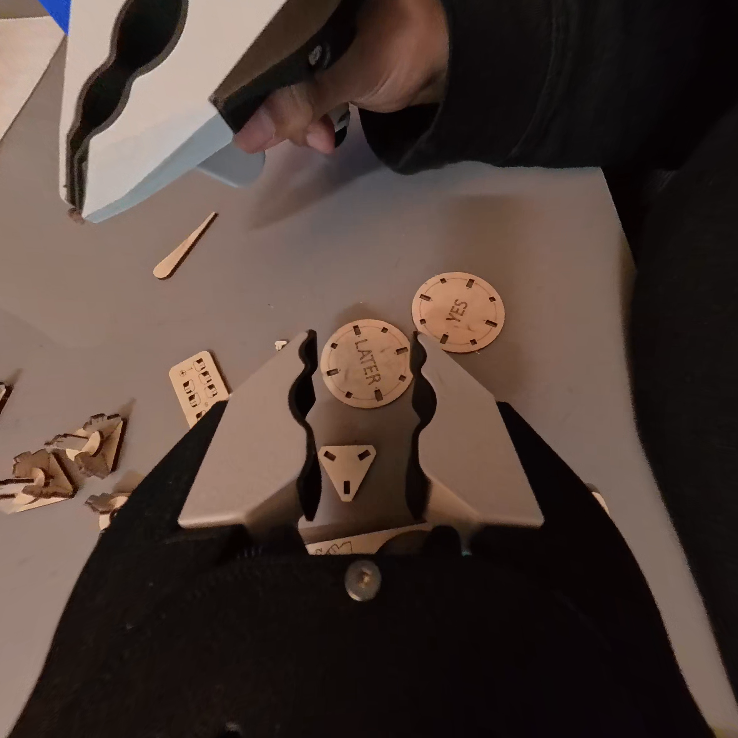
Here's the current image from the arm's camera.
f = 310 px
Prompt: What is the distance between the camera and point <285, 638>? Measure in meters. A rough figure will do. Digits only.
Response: 0.04

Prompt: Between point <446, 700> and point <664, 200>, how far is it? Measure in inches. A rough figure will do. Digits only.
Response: 9

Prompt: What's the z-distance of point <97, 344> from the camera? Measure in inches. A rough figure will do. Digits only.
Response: 7

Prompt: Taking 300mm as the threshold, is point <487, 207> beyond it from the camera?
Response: No.

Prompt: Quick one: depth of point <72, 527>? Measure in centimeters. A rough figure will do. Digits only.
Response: 15

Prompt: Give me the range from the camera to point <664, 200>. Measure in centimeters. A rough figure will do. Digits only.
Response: 16

